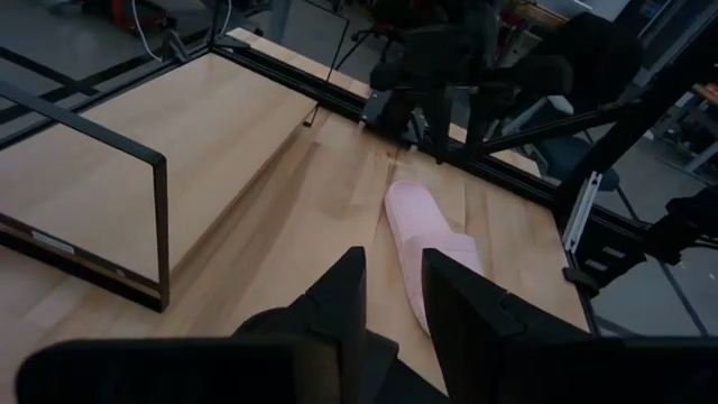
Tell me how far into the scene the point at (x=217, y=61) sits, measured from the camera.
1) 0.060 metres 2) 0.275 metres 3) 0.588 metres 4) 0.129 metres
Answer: 3
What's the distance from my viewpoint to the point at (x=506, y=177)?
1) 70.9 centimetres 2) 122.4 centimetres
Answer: 1
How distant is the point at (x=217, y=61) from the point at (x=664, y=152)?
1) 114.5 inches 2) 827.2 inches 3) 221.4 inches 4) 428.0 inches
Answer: 3
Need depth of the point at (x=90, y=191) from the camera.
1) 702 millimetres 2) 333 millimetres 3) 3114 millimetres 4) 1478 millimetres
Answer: 2
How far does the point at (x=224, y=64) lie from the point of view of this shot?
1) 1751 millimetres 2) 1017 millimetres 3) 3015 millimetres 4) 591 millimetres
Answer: 4
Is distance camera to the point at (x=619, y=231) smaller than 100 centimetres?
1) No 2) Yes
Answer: 2
